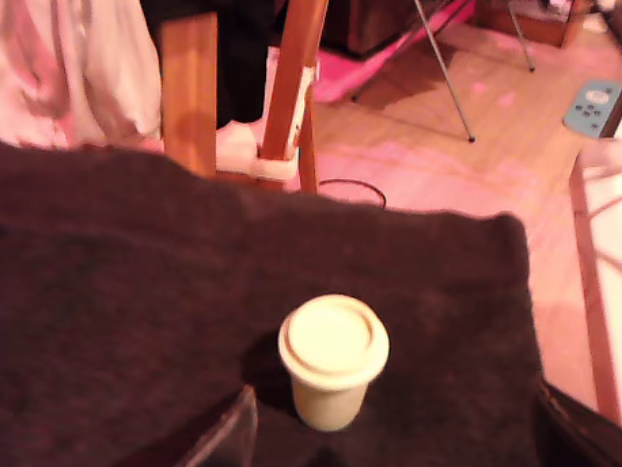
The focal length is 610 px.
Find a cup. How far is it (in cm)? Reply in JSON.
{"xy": [332, 337], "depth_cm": 19.9}
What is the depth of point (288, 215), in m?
0.300
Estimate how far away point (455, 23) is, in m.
2.427
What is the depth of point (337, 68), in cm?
204.4
